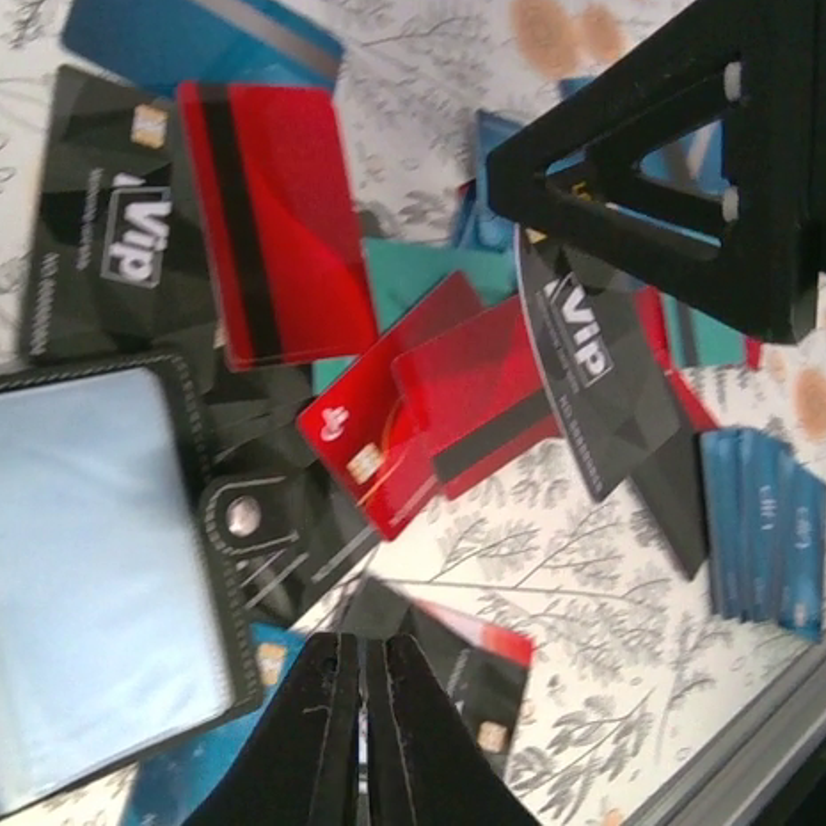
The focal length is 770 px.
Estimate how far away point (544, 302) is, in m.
0.199
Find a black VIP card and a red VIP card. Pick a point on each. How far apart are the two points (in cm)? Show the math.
Black VIP card: pixel (119, 288), depth ~ 21.2 cm
Red VIP card: pixel (262, 128), depth ~ 24.1 cm
Difference in the image plane ~ 6.5 cm
Depth difference = 24.1 - 21.2 = 2.9 cm
Total distance = sqrt(difference in the image plane**2 + depth difference**2) = sqrt(6.5**2 + 2.9**2) = 7.1 cm
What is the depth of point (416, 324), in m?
0.262
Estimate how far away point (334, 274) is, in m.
0.247
